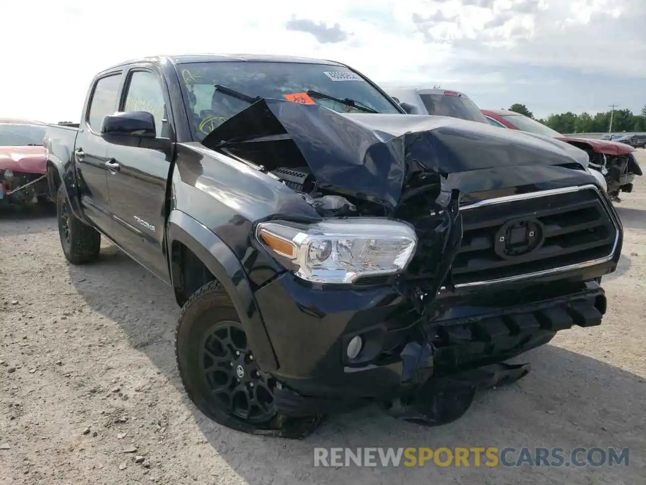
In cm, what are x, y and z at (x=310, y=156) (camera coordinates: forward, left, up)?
(243, 6, 37)

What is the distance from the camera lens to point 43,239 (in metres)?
7.04

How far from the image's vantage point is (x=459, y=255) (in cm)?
240

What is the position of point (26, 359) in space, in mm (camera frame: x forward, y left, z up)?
(3598, 1889, -747)

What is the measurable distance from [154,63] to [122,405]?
2128mm

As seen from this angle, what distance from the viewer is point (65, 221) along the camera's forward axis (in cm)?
572

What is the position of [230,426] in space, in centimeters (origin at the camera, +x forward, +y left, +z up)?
(272, 44, -88)

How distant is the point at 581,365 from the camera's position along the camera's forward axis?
3494 millimetres

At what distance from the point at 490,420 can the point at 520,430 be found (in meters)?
0.15

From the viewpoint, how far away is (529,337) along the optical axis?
2553 mm

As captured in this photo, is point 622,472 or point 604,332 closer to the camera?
point 622,472

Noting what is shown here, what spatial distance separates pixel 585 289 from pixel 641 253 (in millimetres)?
4175

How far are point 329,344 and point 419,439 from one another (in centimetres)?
96

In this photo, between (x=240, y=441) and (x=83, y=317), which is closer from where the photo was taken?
(x=240, y=441)

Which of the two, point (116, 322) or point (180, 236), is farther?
point (116, 322)

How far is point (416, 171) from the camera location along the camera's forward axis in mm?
2414

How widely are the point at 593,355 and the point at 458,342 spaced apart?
1756mm

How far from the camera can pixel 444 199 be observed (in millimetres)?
2383

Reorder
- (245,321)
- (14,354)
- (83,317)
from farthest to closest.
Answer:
(83,317), (14,354), (245,321)

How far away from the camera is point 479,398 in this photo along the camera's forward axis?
3113mm

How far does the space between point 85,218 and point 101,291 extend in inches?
25.5

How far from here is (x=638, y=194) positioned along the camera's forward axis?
11.5 m

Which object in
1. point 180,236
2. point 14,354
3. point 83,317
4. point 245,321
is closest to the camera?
point 245,321
